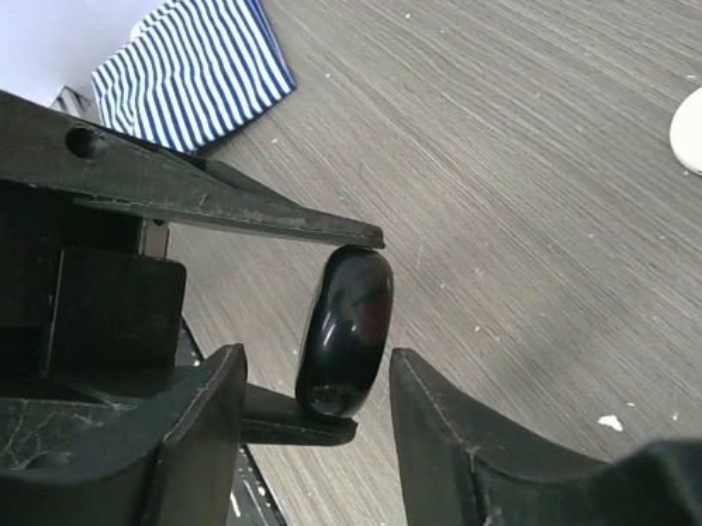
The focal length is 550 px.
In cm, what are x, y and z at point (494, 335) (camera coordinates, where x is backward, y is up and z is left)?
(-31.1, -4.1, -8.0)

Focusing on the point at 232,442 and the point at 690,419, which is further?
the point at 690,419

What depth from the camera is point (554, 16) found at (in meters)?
0.35

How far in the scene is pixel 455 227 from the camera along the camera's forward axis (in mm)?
343

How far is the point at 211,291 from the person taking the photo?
0.43 meters

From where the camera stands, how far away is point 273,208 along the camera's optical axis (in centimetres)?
14.6

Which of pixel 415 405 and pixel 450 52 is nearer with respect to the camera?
pixel 415 405

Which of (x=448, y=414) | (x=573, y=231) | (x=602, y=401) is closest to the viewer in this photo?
(x=448, y=414)

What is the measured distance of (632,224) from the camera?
29.2cm

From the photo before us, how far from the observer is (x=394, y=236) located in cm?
36.3

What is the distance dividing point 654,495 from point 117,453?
66 mm

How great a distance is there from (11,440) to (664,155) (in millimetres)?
312

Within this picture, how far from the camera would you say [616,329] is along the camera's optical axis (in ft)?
0.92

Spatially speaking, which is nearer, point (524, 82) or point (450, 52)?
point (524, 82)

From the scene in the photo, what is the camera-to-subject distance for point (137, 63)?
0.53m

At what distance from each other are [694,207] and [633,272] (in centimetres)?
4.2

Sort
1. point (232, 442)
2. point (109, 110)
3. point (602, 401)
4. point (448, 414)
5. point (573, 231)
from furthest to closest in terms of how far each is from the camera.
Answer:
point (109, 110)
point (573, 231)
point (602, 401)
point (232, 442)
point (448, 414)

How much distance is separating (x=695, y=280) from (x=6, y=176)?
11.25 inches

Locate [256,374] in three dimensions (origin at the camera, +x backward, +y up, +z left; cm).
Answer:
(-38.7, -8.0, 6.7)

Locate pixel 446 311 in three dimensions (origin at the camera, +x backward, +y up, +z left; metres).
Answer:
(-0.330, -0.029, -0.056)

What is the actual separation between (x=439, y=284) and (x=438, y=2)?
0.21m

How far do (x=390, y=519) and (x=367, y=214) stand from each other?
0.19 m

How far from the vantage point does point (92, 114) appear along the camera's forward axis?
0.63 m
